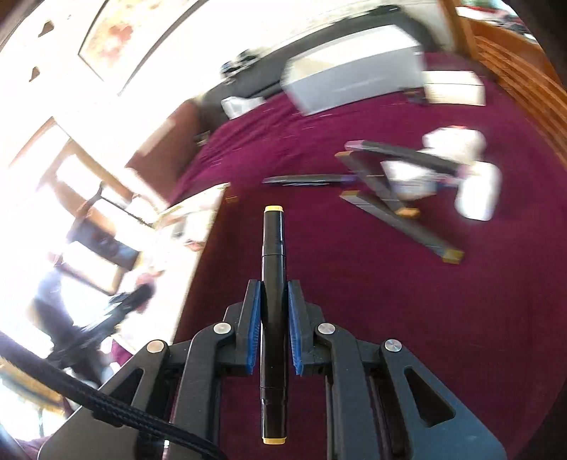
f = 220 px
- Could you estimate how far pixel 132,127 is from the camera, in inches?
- about 77.6 inches
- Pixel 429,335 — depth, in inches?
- about 5.1 inches
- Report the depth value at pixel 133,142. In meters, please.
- about 2.175 meters
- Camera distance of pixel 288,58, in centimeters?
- about 109.1 centimeters
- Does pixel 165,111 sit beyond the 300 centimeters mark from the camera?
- no
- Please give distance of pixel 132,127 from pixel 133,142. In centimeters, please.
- about 24.8 centimeters
